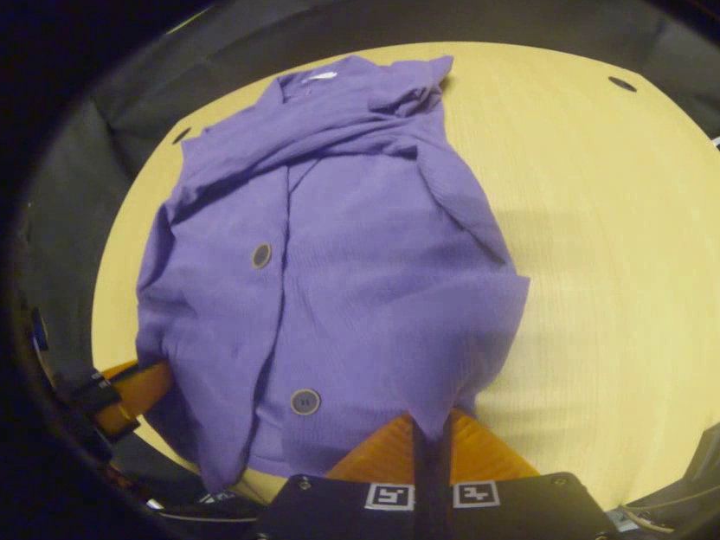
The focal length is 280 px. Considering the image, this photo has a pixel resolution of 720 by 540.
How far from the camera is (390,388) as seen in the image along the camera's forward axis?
5.61 inches

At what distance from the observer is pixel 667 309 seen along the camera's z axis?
0.355ft

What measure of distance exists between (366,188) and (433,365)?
15.1 cm

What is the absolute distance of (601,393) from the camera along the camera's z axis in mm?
109

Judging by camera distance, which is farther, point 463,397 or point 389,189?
point 389,189

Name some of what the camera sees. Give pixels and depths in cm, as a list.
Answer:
- garment (343, 266): 18.6 cm

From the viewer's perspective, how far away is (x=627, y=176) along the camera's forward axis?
158 millimetres

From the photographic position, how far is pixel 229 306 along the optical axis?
0.661ft

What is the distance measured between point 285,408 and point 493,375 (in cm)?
13.5

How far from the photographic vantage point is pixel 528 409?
12.3 centimetres

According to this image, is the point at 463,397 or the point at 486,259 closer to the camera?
the point at 463,397

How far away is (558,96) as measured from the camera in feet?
0.760

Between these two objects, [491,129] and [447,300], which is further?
[491,129]

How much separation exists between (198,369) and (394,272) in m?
0.184

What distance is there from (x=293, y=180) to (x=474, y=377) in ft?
0.723

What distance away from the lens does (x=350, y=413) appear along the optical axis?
144mm

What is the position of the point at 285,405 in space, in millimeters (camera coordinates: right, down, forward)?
(-55, 97, 161)

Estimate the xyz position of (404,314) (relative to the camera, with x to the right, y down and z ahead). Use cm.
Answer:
(2.5, 2.9, 15.8)
